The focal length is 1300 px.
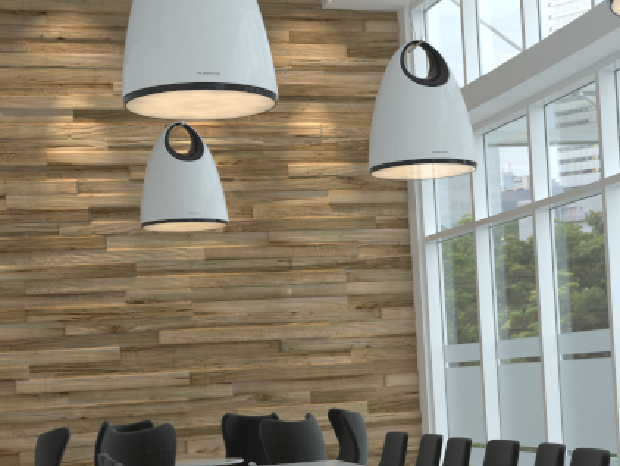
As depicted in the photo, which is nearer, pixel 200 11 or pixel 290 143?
pixel 200 11

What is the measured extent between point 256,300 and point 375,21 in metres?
3.91

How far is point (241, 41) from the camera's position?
7446 mm

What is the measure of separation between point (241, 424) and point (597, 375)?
4.24 metres

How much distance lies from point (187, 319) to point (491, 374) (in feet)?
12.6

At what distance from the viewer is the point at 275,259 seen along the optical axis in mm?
16569

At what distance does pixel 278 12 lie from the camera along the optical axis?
55.4 ft

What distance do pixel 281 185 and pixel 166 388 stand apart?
2904 mm

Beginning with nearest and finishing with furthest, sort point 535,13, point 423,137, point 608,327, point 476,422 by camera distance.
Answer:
point 423,137, point 608,327, point 535,13, point 476,422

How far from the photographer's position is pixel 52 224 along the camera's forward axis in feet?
52.9

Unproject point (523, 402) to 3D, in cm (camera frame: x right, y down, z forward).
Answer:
(238, 187, 1432)

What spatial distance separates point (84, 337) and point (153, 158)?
3.52 meters

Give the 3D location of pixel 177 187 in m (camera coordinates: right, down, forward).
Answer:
(-1.29, -0.43, 13.16)

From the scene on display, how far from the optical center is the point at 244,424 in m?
14.7

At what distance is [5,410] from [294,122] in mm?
4978

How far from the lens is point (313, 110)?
16.9 meters

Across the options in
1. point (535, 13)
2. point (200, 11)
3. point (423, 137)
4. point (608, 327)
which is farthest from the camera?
point (535, 13)

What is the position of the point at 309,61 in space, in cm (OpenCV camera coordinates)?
(1, -215, 1691)

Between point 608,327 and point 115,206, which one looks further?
point 115,206

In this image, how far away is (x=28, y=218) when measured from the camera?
632 inches

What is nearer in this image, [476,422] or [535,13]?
[535,13]

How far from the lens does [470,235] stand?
51.4 ft

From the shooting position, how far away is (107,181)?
16312mm
